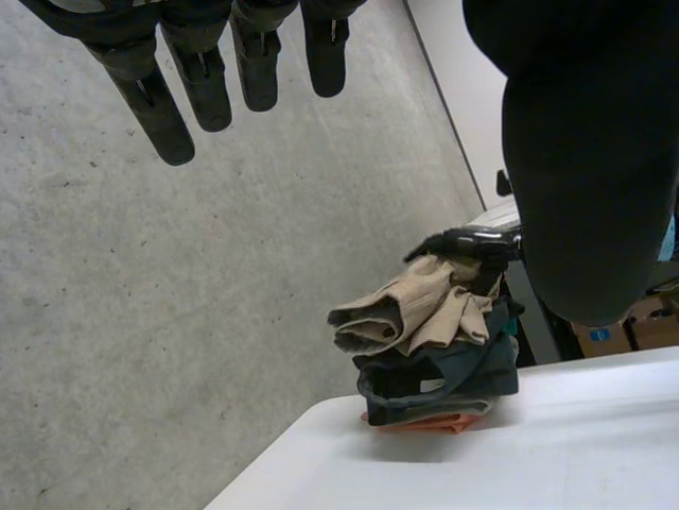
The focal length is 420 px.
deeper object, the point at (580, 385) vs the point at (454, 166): point at (454, 166)
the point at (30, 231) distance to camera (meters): 0.59
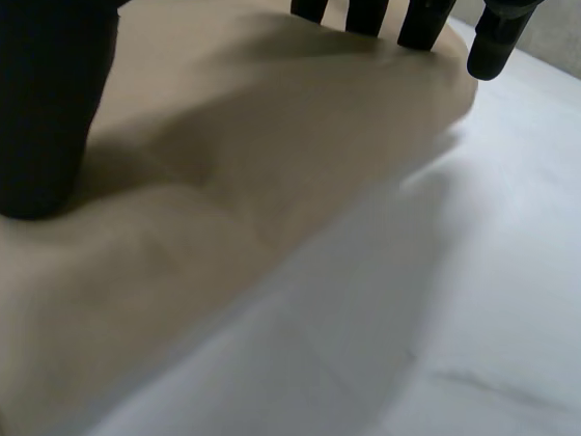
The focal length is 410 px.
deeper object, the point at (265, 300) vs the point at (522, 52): point at (522, 52)
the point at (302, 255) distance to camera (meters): 0.22
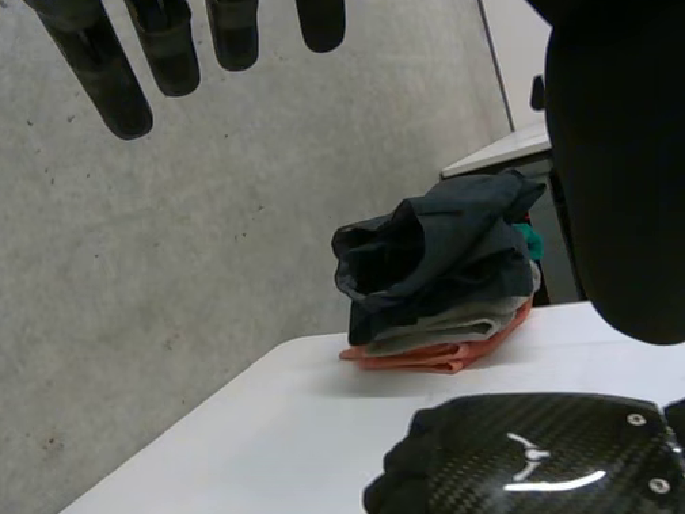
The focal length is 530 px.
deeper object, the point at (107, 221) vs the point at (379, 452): point at (107, 221)
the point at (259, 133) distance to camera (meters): 1.03
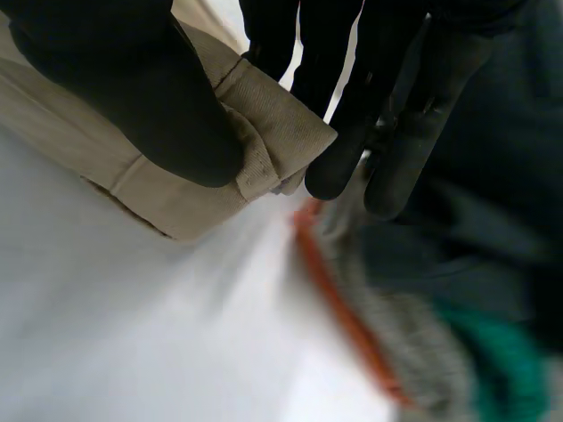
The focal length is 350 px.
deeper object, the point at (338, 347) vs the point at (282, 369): point at (338, 347)
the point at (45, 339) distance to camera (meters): 0.14
